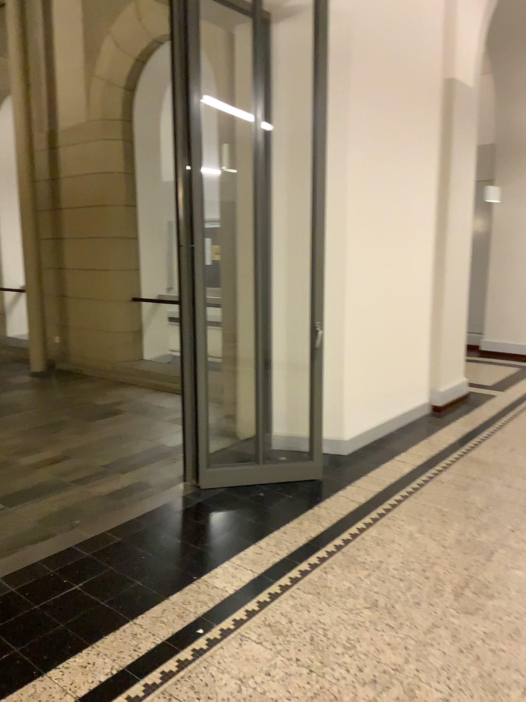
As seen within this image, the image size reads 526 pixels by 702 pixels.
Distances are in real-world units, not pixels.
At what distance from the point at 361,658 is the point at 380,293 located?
2970mm

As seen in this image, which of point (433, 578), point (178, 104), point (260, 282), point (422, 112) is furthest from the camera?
point (422, 112)

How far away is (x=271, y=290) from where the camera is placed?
4.21 metres

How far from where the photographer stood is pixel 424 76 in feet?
16.1

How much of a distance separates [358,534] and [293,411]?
4.68 ft

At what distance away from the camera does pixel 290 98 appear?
13.4ft

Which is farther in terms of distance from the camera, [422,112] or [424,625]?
[422,112]

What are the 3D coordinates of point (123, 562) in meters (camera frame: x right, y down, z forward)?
(-0.68, 1.08, 2.87)

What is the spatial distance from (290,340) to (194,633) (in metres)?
2.36

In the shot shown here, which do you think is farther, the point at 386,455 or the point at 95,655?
the point at 386,455

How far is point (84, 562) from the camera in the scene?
2.87 m

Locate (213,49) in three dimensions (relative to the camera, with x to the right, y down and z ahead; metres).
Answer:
(-0.29, -1.75, 3.48)

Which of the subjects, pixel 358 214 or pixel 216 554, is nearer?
pixel 216 554

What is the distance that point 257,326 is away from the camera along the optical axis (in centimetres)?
376

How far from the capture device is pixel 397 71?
449 cm

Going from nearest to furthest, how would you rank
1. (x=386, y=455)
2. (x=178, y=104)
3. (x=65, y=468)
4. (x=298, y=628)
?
(x=298, y=628) < (x=178, y=104) < (x=65, y=468) < (x=386, y=455)

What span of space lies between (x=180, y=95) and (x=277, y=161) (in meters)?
0.99

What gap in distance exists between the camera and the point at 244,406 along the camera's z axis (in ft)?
13.9

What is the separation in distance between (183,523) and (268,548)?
55 centimetres

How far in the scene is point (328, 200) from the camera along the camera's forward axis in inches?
159

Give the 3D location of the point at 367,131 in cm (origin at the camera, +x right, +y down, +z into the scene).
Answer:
(76, -154, 424)

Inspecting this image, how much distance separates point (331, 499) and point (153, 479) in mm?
1199

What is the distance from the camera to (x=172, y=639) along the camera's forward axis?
2.32m
